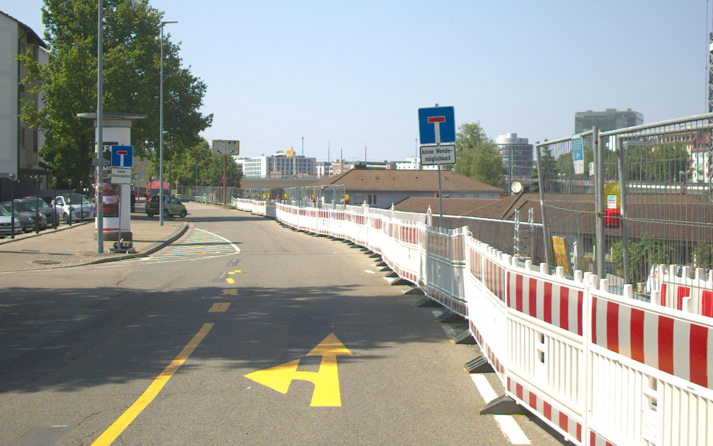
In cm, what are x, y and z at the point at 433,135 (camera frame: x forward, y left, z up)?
(2120, -126, 142)

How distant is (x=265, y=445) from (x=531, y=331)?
6.41ft

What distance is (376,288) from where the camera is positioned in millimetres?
21295

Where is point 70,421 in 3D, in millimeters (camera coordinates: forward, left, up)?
(9342, 2060, -1425)

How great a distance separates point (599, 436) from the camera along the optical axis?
7068 millimetres

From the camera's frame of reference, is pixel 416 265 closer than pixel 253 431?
No

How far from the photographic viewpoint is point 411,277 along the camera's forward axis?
71.2 ft

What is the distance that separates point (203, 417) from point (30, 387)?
237 centimetres

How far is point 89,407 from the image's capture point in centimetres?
992

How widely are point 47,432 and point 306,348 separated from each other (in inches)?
187

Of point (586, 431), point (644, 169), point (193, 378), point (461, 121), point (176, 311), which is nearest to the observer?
point (586, 431)

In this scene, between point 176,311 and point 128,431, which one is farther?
point 176,311

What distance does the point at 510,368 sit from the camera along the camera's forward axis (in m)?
9.94

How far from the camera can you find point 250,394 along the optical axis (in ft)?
33.7

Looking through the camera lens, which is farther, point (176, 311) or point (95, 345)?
point (176, 311)

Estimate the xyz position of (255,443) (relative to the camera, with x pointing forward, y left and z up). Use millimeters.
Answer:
(8372, 652, -1417)

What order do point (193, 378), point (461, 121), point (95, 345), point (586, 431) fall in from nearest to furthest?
1. point (586, 431)
2. point (193, 378)
3. point (95, 345)
4. point (461, 121)

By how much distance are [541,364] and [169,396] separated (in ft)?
11.0

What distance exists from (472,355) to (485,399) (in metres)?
2.65

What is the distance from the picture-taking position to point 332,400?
32.8 feet

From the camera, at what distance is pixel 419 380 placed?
11.1 m

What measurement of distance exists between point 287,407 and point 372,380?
1460 millimetres

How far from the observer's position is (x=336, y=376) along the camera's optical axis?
11.3 metres
